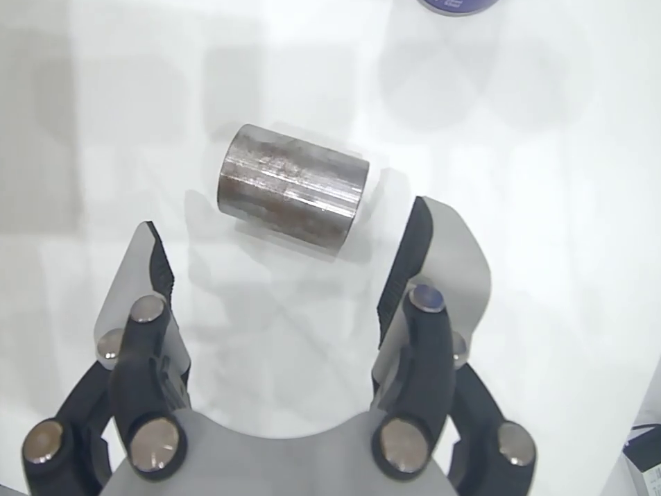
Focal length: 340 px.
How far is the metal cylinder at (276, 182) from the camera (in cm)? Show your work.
Actual size ≈ 5.1 cm
Edges: (222, 163), (357, 210)
Apparent size = √((357 − 222)² + (210 − 163)²) = 143 px
Distance from the camera = focal length × actual size ÷ apparent size = 340 × 5.1 ÷ 143 = 12.1 cm
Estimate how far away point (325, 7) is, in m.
0.138
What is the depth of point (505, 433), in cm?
6.6
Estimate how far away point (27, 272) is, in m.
0.185
